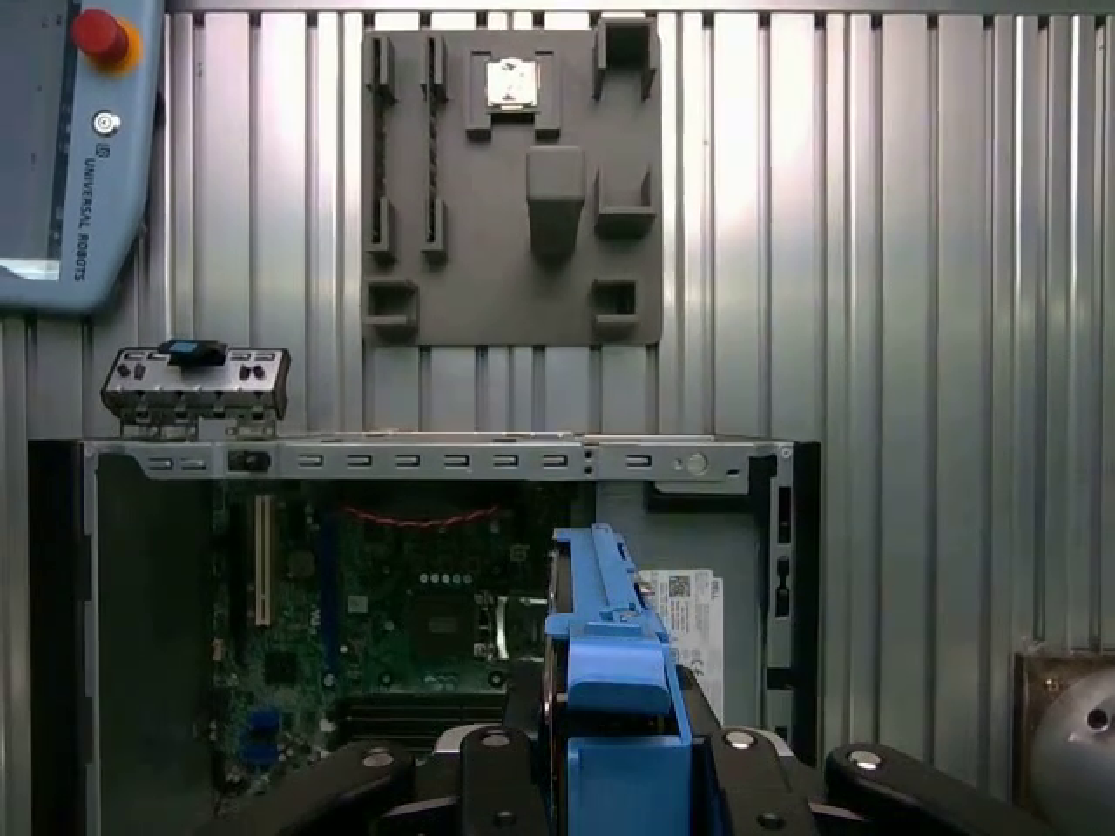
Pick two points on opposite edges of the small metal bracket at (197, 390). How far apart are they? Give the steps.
Real size ≈ 9.2 cm
Edges: (101, 390), (286, 390)
Size in the image = 286 - 101 = 185 px
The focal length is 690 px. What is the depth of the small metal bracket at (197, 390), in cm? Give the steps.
Distance from the camera = focal length · real size / size in the image = 690 · 9.2 / 185 = 34.3 cm
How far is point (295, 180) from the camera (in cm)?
48.2
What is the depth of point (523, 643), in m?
0.464
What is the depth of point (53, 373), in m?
0.481
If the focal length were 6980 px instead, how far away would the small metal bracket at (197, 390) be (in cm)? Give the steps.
Distance from the camera = focal length · real size / size in the image = 6980 · 9.2 / 185 = 347.1 cm
